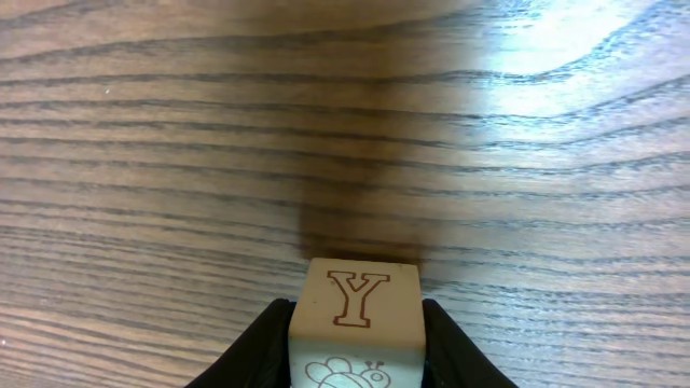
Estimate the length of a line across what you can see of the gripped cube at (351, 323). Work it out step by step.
True span ≈ 3.0 cm
Edge pixels: (290, 323), (424, 323)
Span in the image = 424 − 290 = 134 px
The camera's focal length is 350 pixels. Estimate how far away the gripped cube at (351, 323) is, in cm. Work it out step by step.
Distance from the camera = focal length × true span ÷ span in the image = 350 × 3.0 ÷ 134 = 7.8 cm
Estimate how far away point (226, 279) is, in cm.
11.9
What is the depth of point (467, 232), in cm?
9.6
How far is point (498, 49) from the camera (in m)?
0.078
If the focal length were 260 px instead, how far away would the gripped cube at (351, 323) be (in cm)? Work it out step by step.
Distance from the camera = focal length × true span ÷ span in the image = 260 × 3.0 ÷ 134 = 5.8 cm
